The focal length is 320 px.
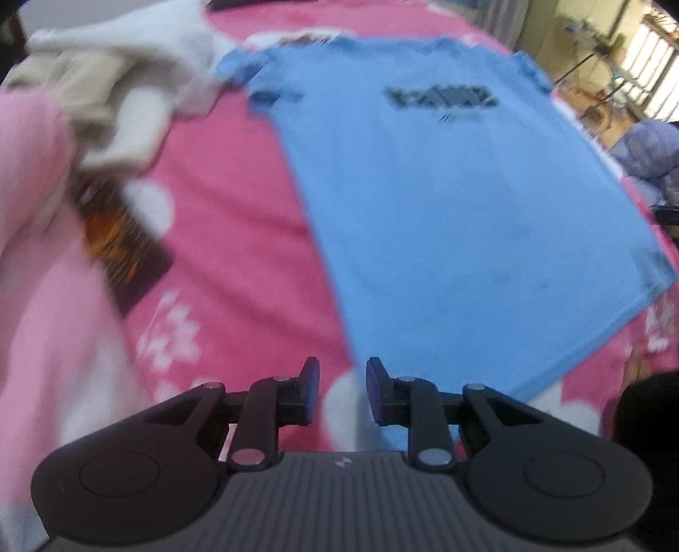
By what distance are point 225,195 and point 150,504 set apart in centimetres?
26.6

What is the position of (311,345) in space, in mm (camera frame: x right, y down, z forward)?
(-21, 37, 219)

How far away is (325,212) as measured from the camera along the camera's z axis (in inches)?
10.17

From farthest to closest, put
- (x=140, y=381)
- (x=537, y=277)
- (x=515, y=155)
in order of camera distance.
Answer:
(x=515, y=155), (x=537, y=277), (x=140, y=381)

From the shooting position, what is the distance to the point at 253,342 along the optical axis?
0.217 m

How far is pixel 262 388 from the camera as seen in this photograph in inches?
3.66

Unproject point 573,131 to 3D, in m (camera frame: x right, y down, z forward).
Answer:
(0.356, -0.244, 0.345)

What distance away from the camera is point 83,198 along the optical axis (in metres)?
0.258

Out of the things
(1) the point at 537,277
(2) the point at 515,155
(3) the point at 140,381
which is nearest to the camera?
(3) the point at 140,381

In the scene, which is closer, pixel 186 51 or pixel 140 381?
pixel 140 381

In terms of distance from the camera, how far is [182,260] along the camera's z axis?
0.237 meters

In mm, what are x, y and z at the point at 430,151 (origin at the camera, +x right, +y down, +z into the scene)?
(92, -144, 297)

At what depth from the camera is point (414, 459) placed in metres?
0.060

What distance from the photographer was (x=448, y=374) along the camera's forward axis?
0.704ft

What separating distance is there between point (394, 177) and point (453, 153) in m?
0.081

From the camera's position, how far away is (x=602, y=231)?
27.2 centimetres

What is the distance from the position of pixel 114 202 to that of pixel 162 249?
3.88 inches

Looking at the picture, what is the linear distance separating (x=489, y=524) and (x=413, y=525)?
0.045 ft

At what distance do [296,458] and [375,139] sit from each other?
12.19 inches

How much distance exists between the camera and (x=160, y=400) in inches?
7.58

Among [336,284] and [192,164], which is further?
[192,164]

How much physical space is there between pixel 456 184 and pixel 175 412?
29.1cm

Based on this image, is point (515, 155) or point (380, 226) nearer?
point (380, 226)
